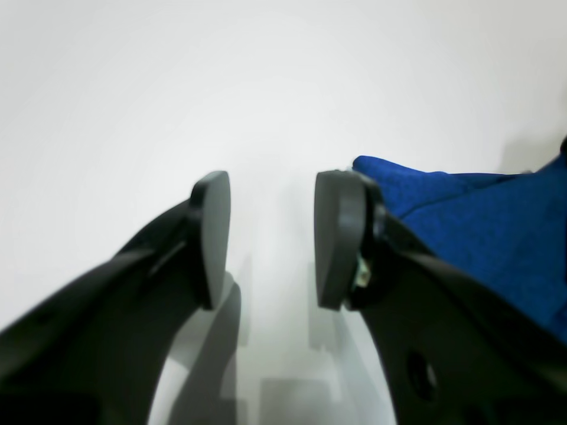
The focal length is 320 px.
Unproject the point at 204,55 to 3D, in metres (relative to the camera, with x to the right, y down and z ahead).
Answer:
(-0.048, -0.095, 0.196)

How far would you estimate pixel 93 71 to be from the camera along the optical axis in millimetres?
167

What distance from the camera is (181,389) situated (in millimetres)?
137

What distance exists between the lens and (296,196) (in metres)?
0.190

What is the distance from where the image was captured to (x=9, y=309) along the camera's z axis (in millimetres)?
124

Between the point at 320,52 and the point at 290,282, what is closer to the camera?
the point at 290,282

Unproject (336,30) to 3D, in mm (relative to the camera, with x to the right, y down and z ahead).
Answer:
(41, -141, 249)

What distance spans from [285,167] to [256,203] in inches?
1.22

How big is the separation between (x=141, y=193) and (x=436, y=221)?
175 millimetres

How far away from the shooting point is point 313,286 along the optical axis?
175mm

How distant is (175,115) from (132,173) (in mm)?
41

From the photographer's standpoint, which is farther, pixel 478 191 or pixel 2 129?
pixel 478 191

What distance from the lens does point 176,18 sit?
0.197 m

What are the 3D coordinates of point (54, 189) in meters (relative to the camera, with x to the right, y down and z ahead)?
(-0.102, -0.010, 0.143)

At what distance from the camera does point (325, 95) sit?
224 millimetres

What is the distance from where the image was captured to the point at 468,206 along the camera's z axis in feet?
0.717

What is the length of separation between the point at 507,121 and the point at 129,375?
361 mm

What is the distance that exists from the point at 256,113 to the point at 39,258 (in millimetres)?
133

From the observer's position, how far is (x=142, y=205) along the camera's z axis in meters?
0.155

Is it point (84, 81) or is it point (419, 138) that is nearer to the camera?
point (84, 81)

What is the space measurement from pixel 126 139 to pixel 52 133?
3.1 cm
